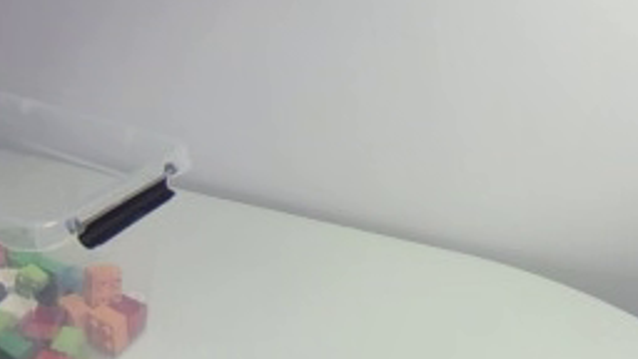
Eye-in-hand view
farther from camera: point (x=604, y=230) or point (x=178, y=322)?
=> Point (x=604, y=230).
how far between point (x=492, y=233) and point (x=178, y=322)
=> Approximately 0.453 m.
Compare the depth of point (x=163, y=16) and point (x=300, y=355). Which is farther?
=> Point (x=163, y=16).
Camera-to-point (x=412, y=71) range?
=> Approximately 0.709 m.
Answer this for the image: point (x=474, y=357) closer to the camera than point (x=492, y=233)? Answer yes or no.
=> Yes.
